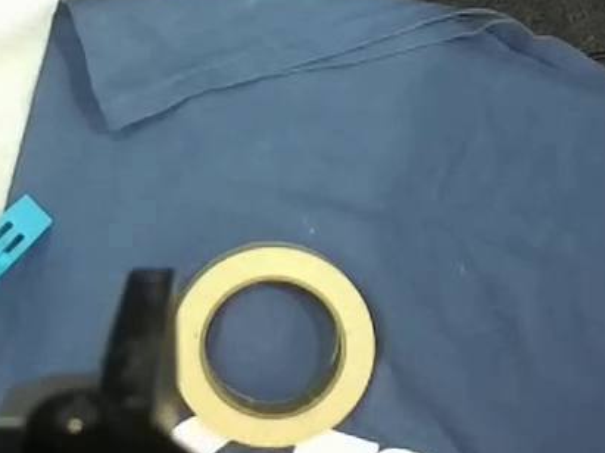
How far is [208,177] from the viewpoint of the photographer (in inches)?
23.92

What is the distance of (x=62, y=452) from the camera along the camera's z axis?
110 mm

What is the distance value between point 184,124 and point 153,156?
2.5 cm

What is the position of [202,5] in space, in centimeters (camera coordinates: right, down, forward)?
(-5.6, -12.3, 58.8)

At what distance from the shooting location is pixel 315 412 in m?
0.62

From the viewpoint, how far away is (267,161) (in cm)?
60.9

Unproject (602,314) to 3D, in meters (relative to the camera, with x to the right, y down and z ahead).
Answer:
(0.174, 0.050, 0.642)

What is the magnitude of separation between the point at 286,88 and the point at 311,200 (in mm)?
65

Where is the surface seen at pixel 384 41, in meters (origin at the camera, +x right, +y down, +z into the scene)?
(0.046, -0.105, 0.606)

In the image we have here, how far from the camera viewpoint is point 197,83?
0.59 metres

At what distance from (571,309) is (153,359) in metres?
0.54

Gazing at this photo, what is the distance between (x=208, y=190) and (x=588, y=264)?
22.4 cm

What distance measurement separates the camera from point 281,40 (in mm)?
597

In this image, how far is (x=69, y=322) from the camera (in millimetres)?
615

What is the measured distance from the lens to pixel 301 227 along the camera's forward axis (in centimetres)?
61.6

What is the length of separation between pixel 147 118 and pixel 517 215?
0.718 ft

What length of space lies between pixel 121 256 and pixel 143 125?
2.99 inches

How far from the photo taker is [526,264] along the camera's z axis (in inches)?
24.94
